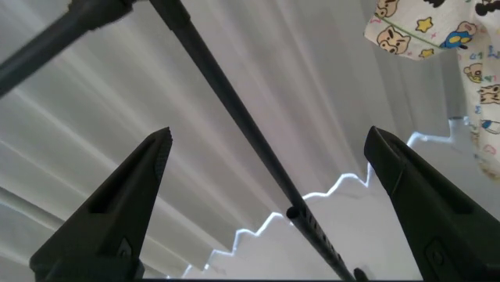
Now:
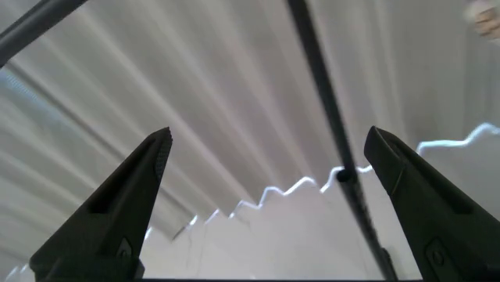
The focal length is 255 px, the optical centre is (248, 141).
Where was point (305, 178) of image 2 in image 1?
[273, 213]
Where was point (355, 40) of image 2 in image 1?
[290, 80]
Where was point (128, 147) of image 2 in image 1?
hidden
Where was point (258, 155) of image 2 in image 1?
[222, 200]
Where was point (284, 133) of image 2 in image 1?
[243, 174]
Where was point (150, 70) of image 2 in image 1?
[97, 134]
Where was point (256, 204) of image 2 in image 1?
[229, 249]
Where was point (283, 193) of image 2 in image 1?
[255, 233]
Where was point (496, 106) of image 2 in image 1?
[418, 119]
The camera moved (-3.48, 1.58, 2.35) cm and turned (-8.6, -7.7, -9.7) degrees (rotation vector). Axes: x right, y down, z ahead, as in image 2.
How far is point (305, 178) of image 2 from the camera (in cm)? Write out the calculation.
Match in image 1: (273, 213)
Lens distortion: small
With the camera's turn undone = (273, 213) rotated by (8.6, 7.7, 9.7) degrees = (298, 180)
Shift in x = 298 − 305 = -7 px, too small to triangulate
Depth by eye ≈ 132.7 cm
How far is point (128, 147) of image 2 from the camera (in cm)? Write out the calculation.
Match in image 1: hidden, so can't triangulate
Depth by eye ≈ 115.0 cm
